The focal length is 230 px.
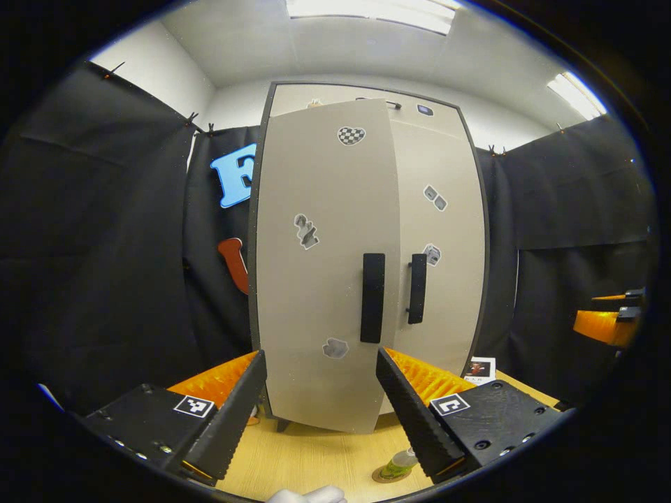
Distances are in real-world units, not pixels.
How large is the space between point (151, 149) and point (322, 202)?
2.688 ft

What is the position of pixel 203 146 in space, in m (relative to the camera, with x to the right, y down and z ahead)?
(-0.670, -0.623, 0.882)

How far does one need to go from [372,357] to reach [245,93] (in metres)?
1.999

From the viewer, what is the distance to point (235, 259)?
93.1 centimetres

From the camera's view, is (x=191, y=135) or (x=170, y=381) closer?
(x=170, y=381)

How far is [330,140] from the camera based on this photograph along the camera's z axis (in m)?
0.362

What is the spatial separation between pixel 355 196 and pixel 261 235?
0.184 m

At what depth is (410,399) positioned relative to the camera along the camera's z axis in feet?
0.268

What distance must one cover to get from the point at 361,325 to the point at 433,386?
0.275m

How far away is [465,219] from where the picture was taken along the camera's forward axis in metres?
0.416

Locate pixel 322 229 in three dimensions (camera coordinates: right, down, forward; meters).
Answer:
(-0.021, -0.042, 0.371)

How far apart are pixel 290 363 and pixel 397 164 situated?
18.92 inches

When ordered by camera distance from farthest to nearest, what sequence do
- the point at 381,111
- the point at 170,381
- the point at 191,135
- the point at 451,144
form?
the point at 191,135, the point at 170,381, the point at 451,144, the point at 381,111

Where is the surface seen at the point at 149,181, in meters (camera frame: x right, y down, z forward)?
(-0.716, -0.318, 0.605)

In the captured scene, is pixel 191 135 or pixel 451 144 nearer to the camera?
pixel 451 144

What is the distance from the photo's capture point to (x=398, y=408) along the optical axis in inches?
3.61

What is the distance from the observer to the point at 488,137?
3.497 ft

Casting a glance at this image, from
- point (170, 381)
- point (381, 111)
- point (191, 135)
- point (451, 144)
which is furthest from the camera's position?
point (191, 135)

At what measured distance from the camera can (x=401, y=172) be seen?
0.384 meters

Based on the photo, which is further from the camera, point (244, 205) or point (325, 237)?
point (244, 205)

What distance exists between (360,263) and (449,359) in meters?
0.362

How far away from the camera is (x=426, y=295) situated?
0.399 meters

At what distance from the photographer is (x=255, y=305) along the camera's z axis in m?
0.387
